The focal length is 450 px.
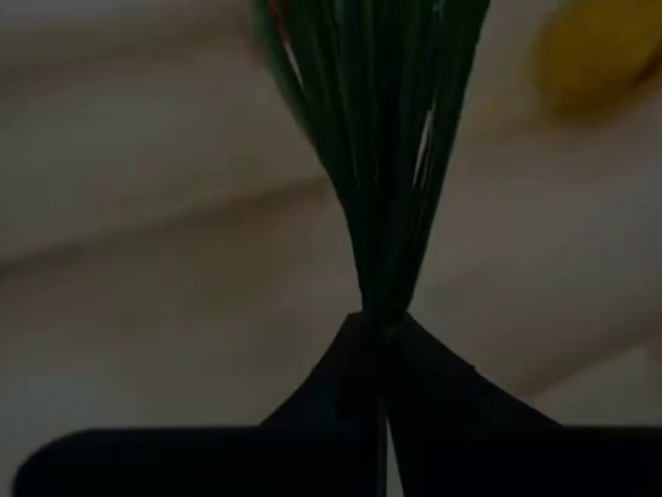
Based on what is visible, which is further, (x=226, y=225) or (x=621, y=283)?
(x=621, y=283)

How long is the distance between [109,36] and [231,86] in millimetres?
52

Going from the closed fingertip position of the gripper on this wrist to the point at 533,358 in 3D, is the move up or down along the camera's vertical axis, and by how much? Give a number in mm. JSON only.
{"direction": "down", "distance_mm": 37}

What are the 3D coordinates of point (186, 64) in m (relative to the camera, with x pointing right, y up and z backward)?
(-0.063, 0.080, -0.195)

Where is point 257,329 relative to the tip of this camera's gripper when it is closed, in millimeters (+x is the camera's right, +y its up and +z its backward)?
(-44, -15, -86)

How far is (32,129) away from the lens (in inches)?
7.02

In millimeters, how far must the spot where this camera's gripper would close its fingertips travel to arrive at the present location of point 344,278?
98

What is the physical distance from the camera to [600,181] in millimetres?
246

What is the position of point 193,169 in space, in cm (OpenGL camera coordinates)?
(-5.9, 3.4, -19.3)

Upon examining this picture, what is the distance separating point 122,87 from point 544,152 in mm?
209

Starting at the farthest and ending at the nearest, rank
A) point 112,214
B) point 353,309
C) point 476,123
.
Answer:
point 476,123 > point 353,309 > point 112,214

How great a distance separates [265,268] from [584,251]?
172 millimetres

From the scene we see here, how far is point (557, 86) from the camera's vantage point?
0.789ft

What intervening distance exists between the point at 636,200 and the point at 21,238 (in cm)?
30.7

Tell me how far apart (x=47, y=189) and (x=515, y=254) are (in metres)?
0.215

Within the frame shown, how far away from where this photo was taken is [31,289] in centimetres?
17.4

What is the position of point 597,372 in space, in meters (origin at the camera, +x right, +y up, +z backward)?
(0.144, -0.067, -0.236)

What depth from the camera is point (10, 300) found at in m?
0.172

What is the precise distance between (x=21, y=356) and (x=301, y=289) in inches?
4.41

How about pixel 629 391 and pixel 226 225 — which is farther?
pixel 629 391

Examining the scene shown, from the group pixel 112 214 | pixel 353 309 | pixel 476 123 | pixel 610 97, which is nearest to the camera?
pixel 112 214

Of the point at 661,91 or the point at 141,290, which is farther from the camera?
the point at 661,91

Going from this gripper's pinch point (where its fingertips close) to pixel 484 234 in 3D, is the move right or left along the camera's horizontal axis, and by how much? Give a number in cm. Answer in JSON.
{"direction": "right", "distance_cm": 6.6}

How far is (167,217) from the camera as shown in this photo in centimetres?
18.9

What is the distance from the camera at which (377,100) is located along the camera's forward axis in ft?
0.288

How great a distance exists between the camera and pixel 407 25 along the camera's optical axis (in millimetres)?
85

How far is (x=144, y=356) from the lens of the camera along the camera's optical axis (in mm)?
183
